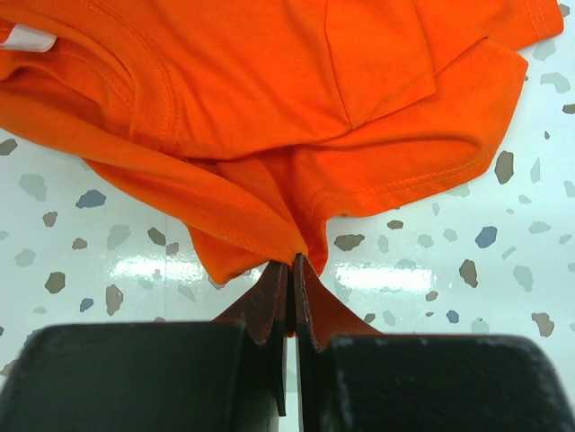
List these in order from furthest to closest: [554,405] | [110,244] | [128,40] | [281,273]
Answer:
[110,244]
[128,40]
[281,273]
[554,405]

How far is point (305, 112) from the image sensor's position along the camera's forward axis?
205 mm

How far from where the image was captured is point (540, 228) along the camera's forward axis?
0.226m

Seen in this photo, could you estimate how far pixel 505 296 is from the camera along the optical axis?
0.231 metres

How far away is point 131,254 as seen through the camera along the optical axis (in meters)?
0.228

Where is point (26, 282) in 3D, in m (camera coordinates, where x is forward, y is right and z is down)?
(0.230, -0.177, 0.040)

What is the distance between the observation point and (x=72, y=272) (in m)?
0.230

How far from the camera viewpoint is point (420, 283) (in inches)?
9.06

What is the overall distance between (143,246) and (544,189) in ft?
0.852

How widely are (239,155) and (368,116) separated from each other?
7.8 centimetres

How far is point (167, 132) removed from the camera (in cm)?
20.4

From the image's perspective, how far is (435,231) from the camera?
0.743ft

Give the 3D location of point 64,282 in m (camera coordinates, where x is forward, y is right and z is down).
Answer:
(0.230, -0.152, 0.040)

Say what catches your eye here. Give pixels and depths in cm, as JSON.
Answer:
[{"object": "orange hem", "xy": [422, 183], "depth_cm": 21.5}]

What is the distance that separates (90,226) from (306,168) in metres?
0.144

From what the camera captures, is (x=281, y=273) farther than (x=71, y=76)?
No

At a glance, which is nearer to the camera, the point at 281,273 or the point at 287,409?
the point at 281,273

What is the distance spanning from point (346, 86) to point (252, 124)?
5.7 cm
